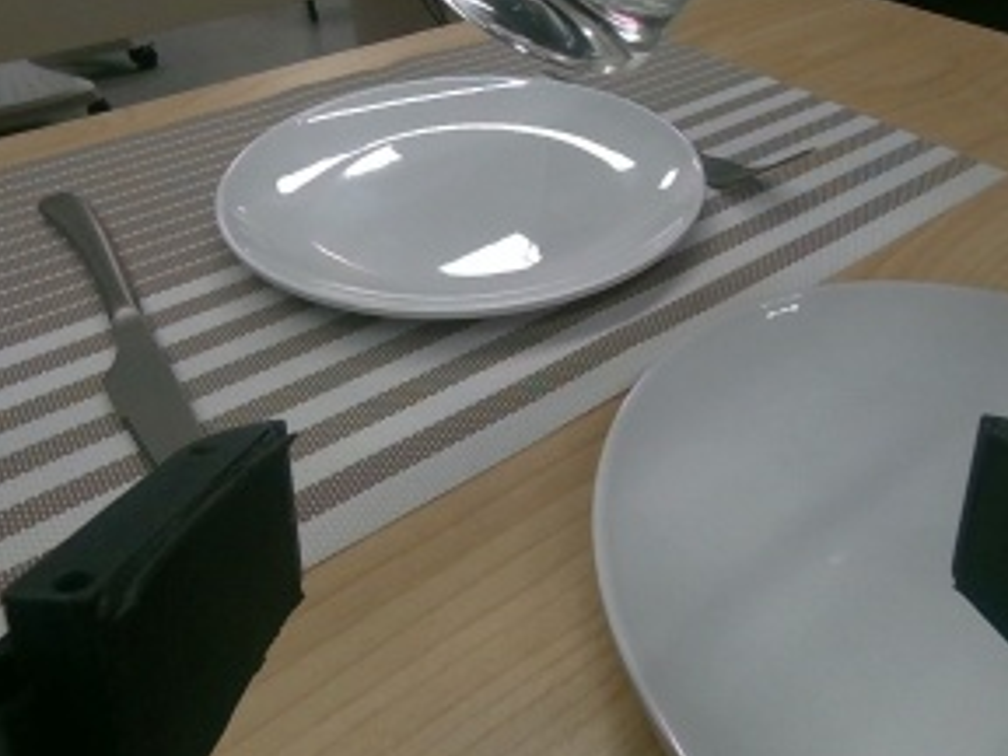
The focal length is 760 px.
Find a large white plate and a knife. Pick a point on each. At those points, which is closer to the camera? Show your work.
Large white plate: at (449, 197), depth ≈ 33.1 cm
Knife: at (141, 383), depth ≈ 24.4 cm
Comparison: 24.4 < 33.1
Closer to the camera: knife
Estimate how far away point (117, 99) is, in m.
1.812
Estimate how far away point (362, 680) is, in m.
0.179
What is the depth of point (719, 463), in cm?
21.5
